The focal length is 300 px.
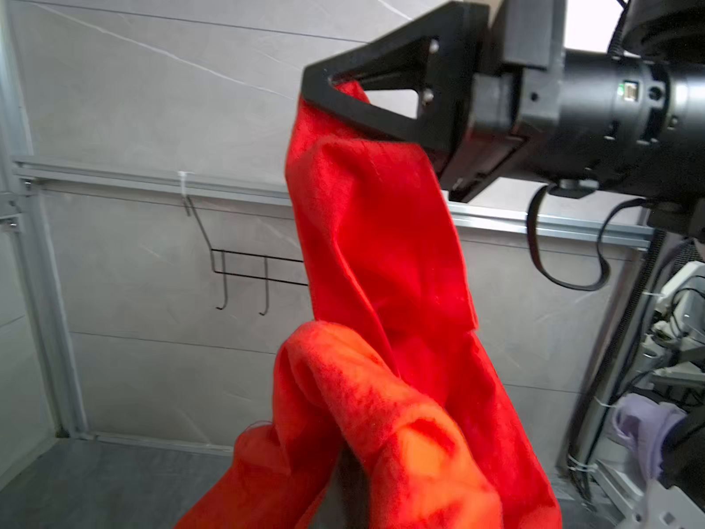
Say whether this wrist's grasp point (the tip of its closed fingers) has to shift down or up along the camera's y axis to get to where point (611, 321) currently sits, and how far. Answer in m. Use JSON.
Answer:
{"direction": "down", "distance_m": 0.043}

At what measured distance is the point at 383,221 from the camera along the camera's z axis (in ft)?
0.413

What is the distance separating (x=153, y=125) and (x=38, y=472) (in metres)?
0.602

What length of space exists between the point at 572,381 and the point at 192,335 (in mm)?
713

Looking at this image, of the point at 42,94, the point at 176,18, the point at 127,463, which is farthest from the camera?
the point at 127,463

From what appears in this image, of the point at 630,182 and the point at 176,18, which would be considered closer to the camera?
the point at 630,182

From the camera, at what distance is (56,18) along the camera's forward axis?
44.0cm

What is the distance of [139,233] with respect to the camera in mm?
525

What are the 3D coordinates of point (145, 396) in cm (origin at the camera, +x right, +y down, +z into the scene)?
(-41.6, 24.8, 64.7)

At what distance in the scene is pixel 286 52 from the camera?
1.342 ft

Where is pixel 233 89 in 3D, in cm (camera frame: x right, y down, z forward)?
(-16.9, -23.6, 43.3)

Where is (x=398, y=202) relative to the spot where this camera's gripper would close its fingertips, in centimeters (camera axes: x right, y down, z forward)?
(1.2, -7.2, 2.5)

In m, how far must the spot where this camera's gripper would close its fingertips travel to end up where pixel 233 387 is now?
0.598

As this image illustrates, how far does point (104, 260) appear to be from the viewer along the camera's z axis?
1.805 ft

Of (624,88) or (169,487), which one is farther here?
(169,487)

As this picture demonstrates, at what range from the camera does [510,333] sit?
0.506 m

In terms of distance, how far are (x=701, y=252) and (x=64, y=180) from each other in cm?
75.7

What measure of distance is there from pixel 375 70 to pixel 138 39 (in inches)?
18.94

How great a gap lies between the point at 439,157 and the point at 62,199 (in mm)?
648

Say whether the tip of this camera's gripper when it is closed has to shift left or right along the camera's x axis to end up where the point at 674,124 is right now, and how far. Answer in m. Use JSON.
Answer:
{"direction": "right", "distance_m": 0.112}

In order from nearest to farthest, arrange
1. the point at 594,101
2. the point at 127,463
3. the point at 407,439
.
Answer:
the point at 407,439, the point at 594,101, the point at 127,463

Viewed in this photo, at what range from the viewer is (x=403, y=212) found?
122 millimetres

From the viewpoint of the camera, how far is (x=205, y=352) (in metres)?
0.593

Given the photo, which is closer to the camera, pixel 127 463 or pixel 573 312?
pixel 573 312

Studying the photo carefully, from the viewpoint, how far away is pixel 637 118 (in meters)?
0.098

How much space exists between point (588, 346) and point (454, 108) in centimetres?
57.6

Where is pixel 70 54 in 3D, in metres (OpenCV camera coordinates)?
(-0.404, -0.284, 0.452)
